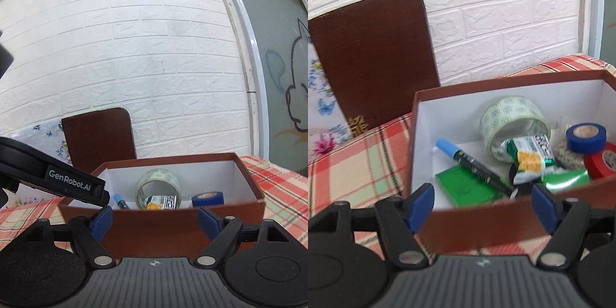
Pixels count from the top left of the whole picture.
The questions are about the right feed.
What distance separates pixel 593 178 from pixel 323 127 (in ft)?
1.50

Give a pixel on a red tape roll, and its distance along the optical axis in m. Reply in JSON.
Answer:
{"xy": [608, 163], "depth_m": 0.271}

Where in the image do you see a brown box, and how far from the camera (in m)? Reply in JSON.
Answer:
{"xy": [488, 223], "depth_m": 0.202}

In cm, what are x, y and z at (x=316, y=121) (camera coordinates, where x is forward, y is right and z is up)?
(39.1, -27.5, 5.3)

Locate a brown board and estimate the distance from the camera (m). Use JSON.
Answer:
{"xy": [373, 60], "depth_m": 0.385}

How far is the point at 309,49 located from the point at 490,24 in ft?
1.23

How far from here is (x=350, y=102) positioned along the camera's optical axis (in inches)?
16.01

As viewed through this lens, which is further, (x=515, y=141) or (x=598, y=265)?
(x=515, y=141)

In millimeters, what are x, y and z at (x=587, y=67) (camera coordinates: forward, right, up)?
(499, 305, 207)

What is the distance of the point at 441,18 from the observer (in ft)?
1.37

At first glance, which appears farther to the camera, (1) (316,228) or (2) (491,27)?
(2) (491,27)

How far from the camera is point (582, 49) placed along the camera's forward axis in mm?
634

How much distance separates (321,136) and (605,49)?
882mm

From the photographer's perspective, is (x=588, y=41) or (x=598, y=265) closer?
(x=598, y=265)

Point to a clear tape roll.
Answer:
[515, 121]

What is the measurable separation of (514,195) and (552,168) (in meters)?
0.06

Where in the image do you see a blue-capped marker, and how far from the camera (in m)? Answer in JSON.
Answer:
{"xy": [473, 165], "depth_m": 0.303}

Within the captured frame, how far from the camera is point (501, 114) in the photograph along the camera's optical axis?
0.990 feet

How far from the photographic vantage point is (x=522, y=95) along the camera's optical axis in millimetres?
321

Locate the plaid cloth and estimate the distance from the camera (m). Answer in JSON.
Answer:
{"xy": [328, 183], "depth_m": 0.359}

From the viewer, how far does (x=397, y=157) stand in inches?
14.90

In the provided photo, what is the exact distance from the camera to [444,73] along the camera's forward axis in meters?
0.49

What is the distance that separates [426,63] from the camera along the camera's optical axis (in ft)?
1.43
